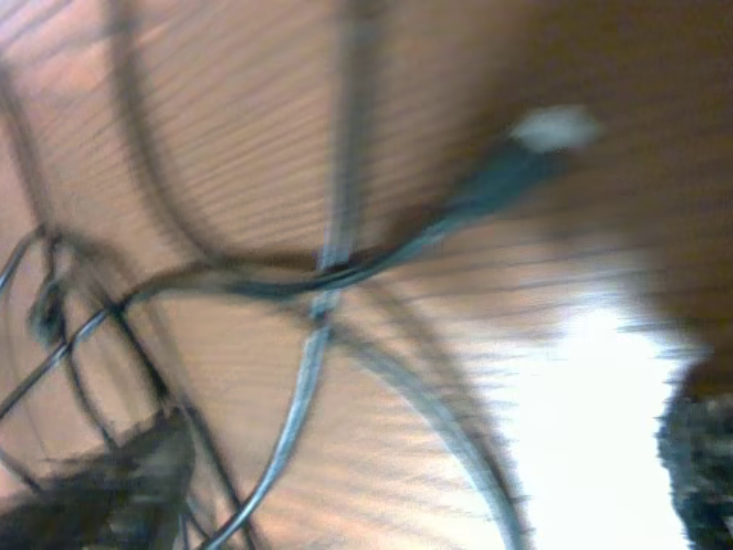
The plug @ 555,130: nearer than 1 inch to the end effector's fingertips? no
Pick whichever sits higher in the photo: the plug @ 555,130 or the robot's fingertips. the plug @ 555,130
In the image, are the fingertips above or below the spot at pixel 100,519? above
